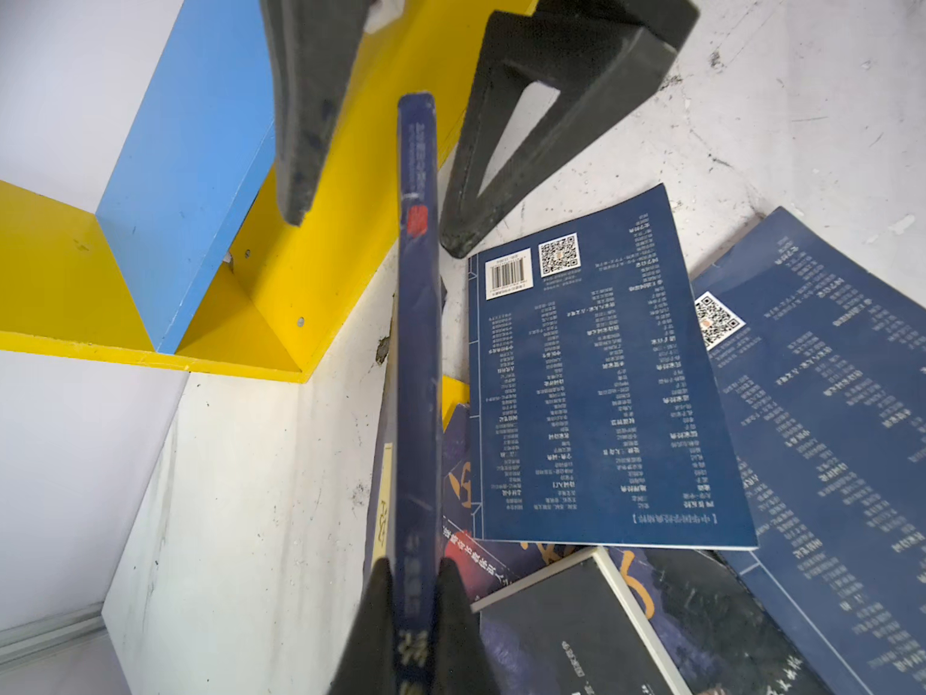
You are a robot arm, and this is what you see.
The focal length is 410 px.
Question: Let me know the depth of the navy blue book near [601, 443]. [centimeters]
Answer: 21.4 cm

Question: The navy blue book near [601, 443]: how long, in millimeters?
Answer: 184 mm

